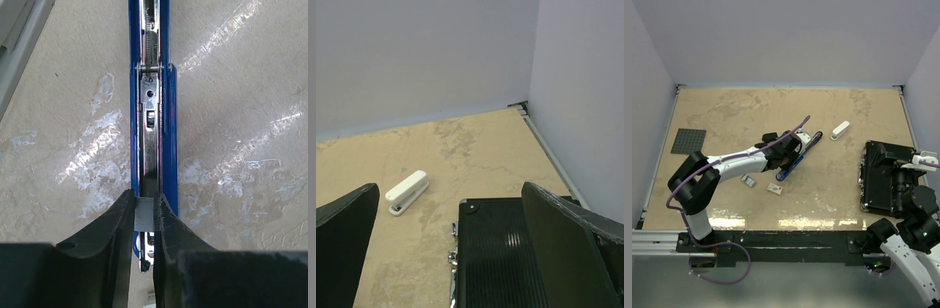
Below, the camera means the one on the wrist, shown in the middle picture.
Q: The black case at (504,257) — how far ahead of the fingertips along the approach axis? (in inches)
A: 1.6
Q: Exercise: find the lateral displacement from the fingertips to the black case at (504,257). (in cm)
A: right 7.8
